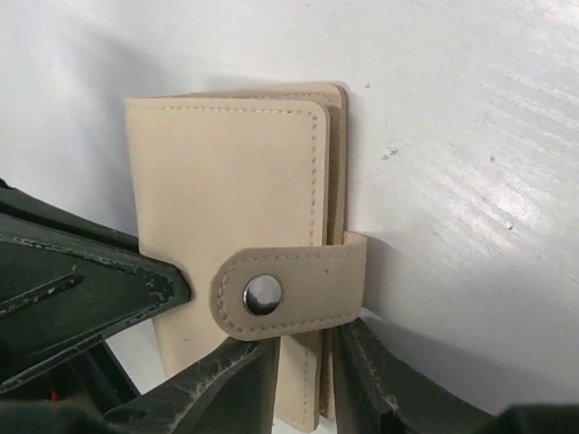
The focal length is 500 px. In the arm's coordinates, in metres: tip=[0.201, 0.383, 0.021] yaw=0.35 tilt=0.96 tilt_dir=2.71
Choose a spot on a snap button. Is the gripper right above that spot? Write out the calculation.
Snap button: at (260, 292)
Where the gripper would land: (305, 326)
Error right in the image ≈ 0.015 m, after correcting for the viewing angle (in raw pixels, the point is left of the landing spot)
Error up in the image ≈ 0.021 m
Image right, in the arm's axes = (cos(yaw), sin(yaw)) = (cos(0.35), sin(0.35)) = (0.939, 0.343)
Image up, in the arm's axes = (-sin(yaw), cos(yaw)) = (-0.343, 0.939)
Move = error right · image right + error up · image up = 0.015 · (0.939, 0.343) + 0.021 · (-0.343, 0.939) = (0.007, 0.025) m
Target = tip + move = (0.201, 0.383) + (0.007, 0.025) = (0.208, 0.408) m
Distance to move = √(0.007² + 0.025²) = 0.026 m
Lined up (within 0.02 m)? 0.026 ≥ 0.02, so no
